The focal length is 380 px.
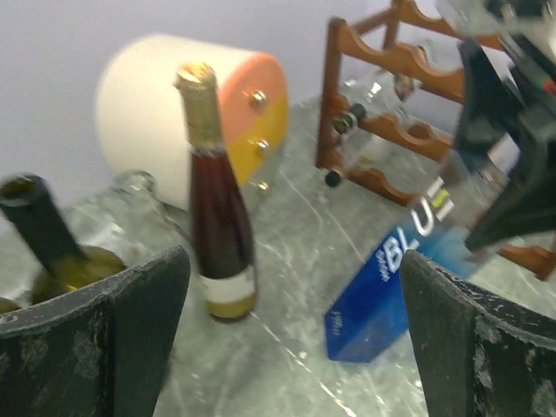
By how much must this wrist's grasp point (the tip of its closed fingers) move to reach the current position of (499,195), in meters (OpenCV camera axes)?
(0.136, -0.027, 0.081)

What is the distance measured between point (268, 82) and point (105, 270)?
0.34 meters

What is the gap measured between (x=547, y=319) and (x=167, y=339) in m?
0.11

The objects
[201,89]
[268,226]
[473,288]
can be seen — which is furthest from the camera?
[268,226]

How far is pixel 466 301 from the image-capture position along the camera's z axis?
3.47 inches

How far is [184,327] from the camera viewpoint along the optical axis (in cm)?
48.0

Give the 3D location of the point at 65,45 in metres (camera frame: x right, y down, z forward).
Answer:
(-0.289, -0.223, 0.535)

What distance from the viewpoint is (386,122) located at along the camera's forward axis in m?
0.57

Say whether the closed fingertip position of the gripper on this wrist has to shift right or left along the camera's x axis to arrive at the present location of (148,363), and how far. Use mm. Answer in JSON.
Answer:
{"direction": "left", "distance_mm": 45}

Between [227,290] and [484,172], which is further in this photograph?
[227,290]

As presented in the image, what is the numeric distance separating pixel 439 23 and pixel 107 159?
580 millimetres

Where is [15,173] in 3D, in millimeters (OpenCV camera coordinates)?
(-383, -51, 578)

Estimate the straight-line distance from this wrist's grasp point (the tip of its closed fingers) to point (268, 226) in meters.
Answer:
0.46

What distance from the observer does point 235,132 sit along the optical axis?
48.4 cm

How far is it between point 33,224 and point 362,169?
52.3cm

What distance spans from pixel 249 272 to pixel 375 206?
294 millimetres

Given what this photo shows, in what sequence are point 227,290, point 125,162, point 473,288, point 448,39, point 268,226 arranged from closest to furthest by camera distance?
point 473,288 < point 227,290 < point 125,162 < point 268,226 < point 448,39

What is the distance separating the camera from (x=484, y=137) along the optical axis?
0.875 feet

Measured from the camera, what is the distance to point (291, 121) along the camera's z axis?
2.705 ft

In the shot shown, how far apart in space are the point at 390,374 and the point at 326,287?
14.0 cm

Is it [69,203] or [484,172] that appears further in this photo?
[69,203]

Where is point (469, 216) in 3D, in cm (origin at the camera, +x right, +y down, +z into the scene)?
(14.0, 0.6, 26.3)

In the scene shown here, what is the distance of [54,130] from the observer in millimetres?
583

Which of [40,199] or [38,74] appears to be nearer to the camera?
[40,199]

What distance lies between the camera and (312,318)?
49.0cm

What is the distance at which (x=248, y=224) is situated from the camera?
1.359ft

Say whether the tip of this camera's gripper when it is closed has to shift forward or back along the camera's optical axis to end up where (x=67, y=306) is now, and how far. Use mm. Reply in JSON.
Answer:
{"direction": "back", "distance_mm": 58}
